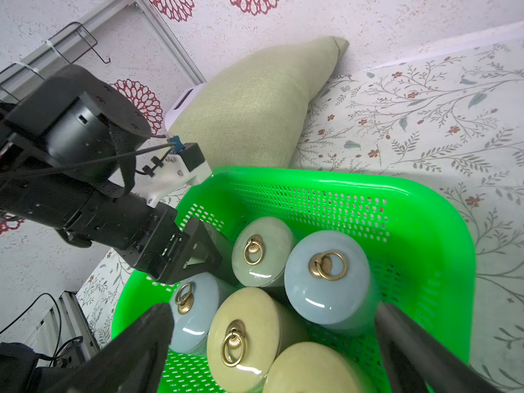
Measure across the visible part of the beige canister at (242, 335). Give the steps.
True span ≈ 7.3 cm
Edges: (217, 311), (272, 363)
Apparent span = √((272 - 217)² + (363 - 311)²) = 76 px
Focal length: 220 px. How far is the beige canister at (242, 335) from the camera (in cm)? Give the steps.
Depth = focal length · true span / apparent span = 220 · 7.3 / 76 = 21.1 cm
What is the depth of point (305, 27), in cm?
52.5
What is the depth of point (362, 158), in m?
0.370
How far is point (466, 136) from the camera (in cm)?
30.5
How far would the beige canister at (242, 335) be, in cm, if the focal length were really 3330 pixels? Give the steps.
Depth = focal length · true span / apparent span = 3330 · 7.3 / 76 = 319.9 cm
